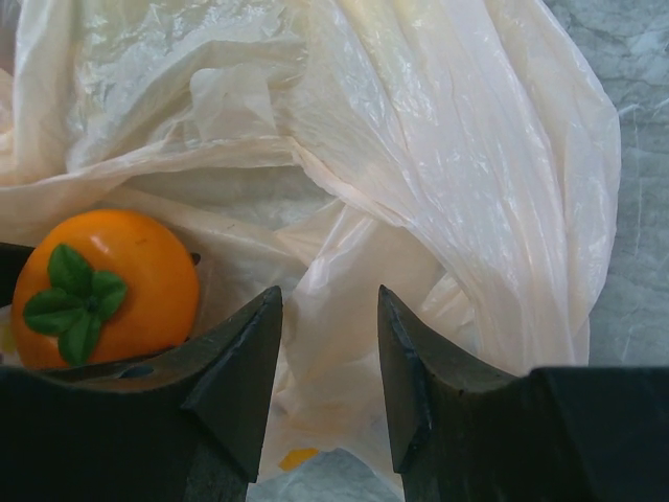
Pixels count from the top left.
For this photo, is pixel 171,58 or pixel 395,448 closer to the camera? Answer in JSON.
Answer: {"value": "pixel 395,448"}
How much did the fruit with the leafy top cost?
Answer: The photo can't show what the fruit cost.
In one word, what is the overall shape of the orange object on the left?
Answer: Round
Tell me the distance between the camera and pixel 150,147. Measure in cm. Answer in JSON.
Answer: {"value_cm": 17.7}
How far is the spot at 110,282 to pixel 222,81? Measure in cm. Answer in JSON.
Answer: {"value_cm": 9.5}
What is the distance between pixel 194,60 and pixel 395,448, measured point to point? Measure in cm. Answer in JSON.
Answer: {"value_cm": 15.7}
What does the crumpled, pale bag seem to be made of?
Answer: It seems to be made of thin plastic.
